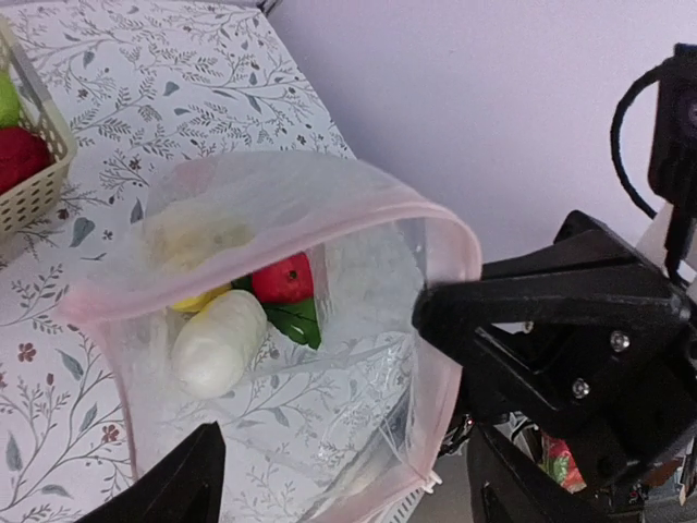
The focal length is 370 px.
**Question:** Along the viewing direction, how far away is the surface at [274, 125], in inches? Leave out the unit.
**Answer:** 20.1

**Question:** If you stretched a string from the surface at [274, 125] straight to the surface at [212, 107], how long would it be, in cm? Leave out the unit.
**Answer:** 10.0

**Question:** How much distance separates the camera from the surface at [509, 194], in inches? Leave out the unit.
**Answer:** 21.6

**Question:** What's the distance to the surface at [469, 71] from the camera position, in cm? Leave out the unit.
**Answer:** 51.0

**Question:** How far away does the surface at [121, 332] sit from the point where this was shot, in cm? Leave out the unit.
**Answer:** 28.0

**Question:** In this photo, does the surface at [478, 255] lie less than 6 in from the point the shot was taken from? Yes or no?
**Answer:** yes

